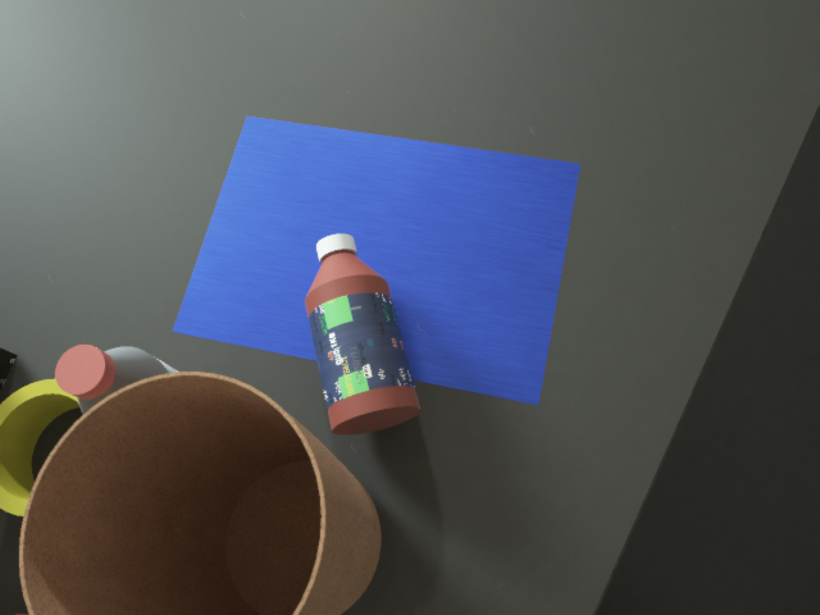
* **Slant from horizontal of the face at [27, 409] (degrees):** 89
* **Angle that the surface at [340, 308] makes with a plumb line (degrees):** 83
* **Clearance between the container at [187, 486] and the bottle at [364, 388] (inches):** 0.7
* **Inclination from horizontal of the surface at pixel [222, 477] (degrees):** 87
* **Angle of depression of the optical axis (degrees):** 70
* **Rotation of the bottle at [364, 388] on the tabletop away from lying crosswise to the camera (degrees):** 76
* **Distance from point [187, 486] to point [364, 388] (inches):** 5.0
